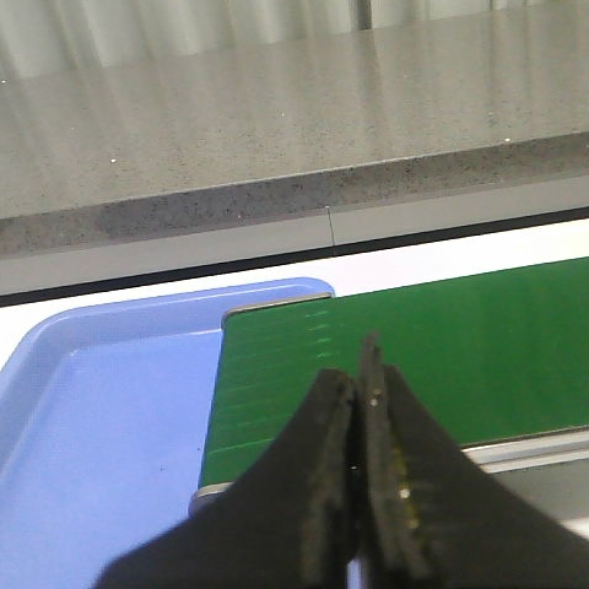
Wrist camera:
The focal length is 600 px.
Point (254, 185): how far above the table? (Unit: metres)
about 0.088 meters

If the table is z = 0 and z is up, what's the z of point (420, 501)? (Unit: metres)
about 0.251 meters

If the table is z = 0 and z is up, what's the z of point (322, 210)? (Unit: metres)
about 0.051 meters

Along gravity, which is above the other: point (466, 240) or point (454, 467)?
point (454, 467)

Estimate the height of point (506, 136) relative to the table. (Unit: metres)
about 0.089 meters

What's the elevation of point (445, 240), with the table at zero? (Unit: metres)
about 0.000 meters

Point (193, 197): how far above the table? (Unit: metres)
about 0.085 meters

